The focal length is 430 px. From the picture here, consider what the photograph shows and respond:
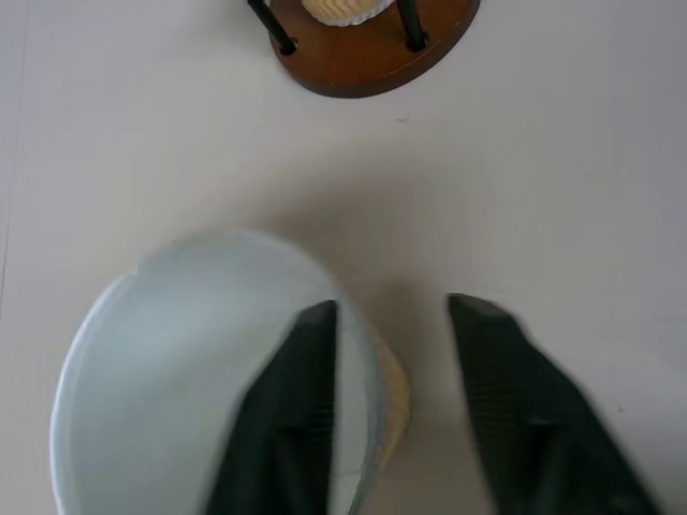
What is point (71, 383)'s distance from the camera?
0.12m

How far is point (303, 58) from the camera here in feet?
0.63

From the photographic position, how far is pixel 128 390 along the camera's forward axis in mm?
117

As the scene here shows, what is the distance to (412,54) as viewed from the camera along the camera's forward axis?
0.17 m

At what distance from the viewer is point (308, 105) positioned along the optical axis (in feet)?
0.63

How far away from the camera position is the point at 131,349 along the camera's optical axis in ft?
0.40

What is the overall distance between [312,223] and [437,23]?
9.6 cm

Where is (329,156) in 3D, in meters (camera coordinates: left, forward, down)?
(0.006, 0.182, -0.044)

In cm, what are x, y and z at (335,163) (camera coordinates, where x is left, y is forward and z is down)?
(0.3, 18.0, -4.1)

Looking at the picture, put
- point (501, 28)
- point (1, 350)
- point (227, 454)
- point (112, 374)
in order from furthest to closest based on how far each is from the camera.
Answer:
point (1, 350)
point (501, 28)
point (112, 374)
point (227, 454)

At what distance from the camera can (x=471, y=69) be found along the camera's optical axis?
0.17 m

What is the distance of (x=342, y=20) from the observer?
0.590 feet

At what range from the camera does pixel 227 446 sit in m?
0.07

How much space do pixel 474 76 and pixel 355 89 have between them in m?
0.05

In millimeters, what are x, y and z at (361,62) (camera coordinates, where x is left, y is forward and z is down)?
(-7, 180, -84)

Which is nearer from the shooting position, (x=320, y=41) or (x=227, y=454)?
(x=227, y=454)

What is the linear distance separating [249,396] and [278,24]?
6.58 inches

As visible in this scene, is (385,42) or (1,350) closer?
(385,42)

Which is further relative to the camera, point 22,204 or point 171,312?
point 22,204

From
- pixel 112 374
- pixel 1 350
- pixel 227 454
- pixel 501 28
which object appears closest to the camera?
pixel 227 454

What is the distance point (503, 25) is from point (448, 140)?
0.171 feet
